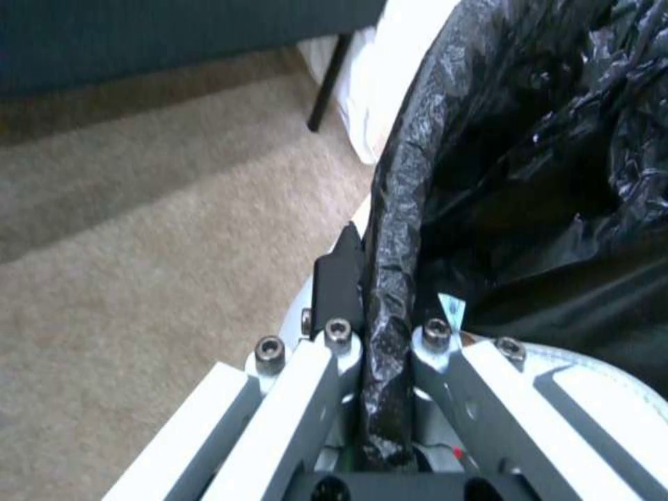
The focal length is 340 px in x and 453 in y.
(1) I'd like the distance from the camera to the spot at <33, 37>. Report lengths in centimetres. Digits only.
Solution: 24.7
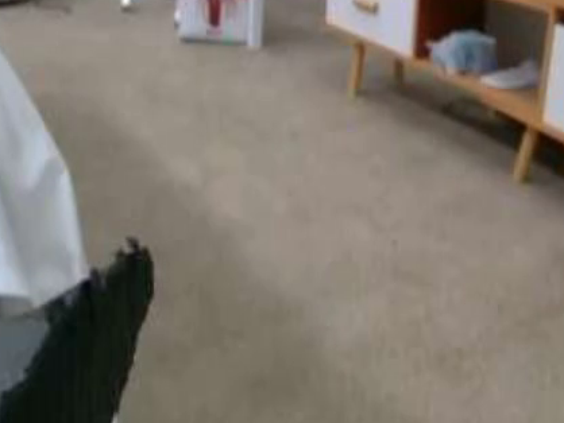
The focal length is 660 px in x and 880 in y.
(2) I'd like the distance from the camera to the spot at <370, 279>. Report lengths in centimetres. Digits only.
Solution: 129.7
